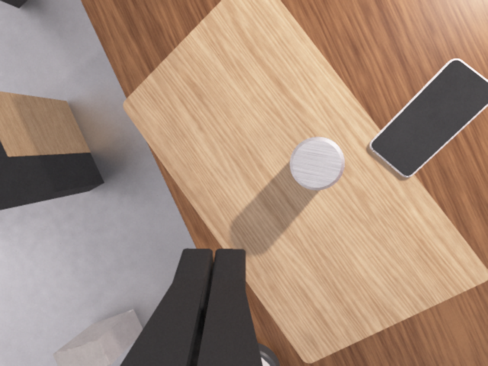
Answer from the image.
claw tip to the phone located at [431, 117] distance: 443mm
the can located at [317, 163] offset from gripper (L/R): 96mm right
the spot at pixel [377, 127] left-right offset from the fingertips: 206mm right
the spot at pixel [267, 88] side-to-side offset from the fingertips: 43mm right
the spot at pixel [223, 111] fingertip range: 447mm
